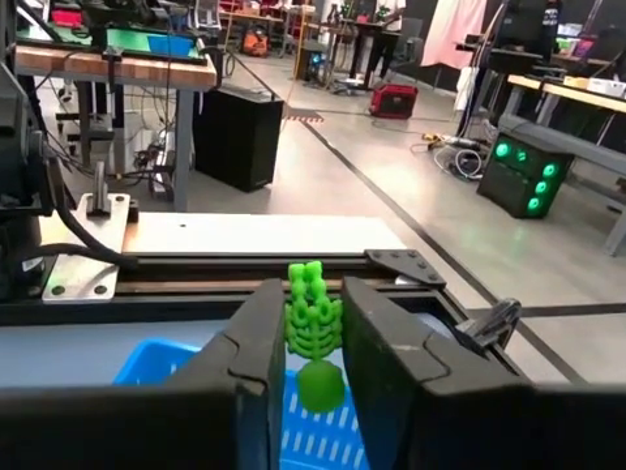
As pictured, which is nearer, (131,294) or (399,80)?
(131,294)

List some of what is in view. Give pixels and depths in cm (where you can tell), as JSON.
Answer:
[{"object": "small green skeleton trinket", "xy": [308, 299], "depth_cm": 10.6}, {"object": "blue bin", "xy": [163, 372]}]

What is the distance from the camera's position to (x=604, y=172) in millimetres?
3300

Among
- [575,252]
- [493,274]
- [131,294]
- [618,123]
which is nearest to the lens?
[131,294]

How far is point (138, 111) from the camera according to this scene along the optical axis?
264.0cm

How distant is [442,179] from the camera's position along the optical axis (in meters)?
3.52

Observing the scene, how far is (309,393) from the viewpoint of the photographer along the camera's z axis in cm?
9.6

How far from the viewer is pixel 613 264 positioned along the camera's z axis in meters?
2.60

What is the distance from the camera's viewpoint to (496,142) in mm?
3248

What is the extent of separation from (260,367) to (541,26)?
4036 mm

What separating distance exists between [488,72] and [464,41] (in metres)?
0.35

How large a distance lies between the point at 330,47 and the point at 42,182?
20.002 ft

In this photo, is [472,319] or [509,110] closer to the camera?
[472,319]

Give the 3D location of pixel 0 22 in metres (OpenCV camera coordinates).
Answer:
(-0.202, -0.138, 0.252)

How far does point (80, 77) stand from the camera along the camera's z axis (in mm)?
1332

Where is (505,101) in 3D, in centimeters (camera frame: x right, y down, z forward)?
(153.0, -107.3, 355.5)

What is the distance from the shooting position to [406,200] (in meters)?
2.98
